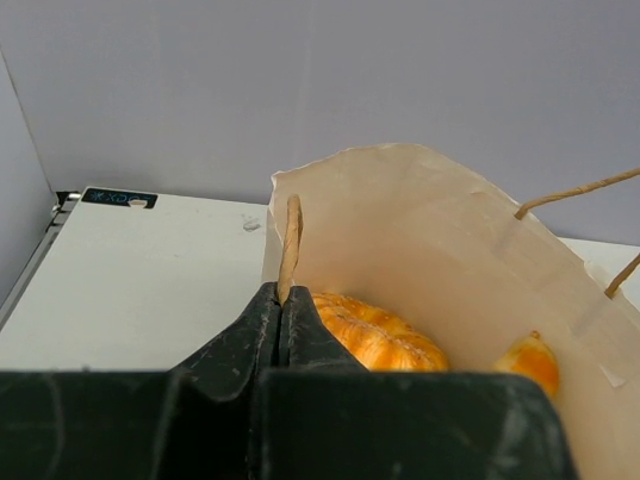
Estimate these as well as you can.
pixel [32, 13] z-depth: 54.2 centimetres
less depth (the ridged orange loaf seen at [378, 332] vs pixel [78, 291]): the ridged orange loaf seen at [378, 332]
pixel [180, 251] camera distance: 65.2 centimetres
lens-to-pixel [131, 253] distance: 63.9 centimetres
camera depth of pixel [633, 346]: 26.4 centimetres
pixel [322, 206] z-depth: 36.0 centimetres
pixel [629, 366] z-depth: 26.6 centimetres
